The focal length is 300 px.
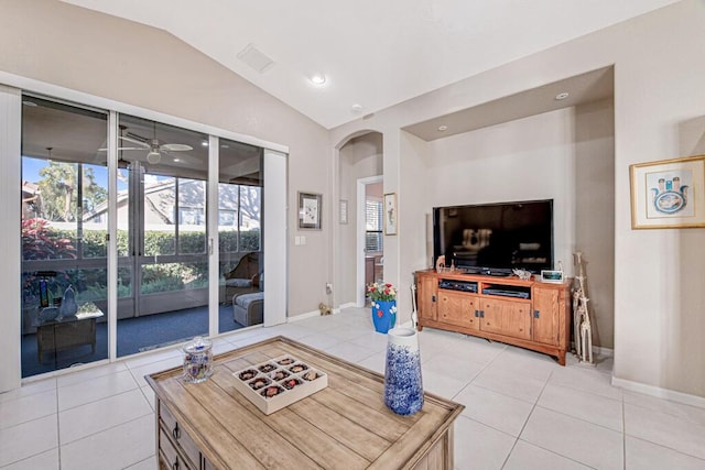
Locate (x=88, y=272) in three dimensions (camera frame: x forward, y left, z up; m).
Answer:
(2.80, 2.47, -0.35)

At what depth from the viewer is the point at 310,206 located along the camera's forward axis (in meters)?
4.46

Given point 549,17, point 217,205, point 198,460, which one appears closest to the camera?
point 198,460

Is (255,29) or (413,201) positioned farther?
(413,201)

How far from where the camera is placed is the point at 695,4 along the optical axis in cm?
212

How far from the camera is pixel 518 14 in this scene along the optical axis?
2418mm

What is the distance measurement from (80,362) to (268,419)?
275 centimetres

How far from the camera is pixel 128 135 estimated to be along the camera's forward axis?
9.82 feet

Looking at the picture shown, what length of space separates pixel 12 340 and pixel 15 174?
1.33m

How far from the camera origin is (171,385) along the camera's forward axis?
56.2 inches

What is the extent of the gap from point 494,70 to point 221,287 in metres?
3.81

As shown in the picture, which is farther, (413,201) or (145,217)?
(413,201)

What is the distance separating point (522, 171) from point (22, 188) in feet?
15.9

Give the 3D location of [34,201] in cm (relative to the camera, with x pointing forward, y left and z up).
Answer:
(255, 271, 28)

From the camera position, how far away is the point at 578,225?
316cm

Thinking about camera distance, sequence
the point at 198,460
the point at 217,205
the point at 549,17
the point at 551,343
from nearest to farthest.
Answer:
the point at 198,460 → the point at 549,17 → the point at 551,343 → the point at 217,205

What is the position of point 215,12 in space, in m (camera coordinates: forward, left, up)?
(2.85, 1.31, 2.12)

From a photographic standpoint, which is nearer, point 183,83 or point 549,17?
point 549,17

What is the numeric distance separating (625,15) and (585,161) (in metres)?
1.26

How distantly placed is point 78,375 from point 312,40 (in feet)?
12.5

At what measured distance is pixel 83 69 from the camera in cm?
265

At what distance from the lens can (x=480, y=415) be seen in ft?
6.66

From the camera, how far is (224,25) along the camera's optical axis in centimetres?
300
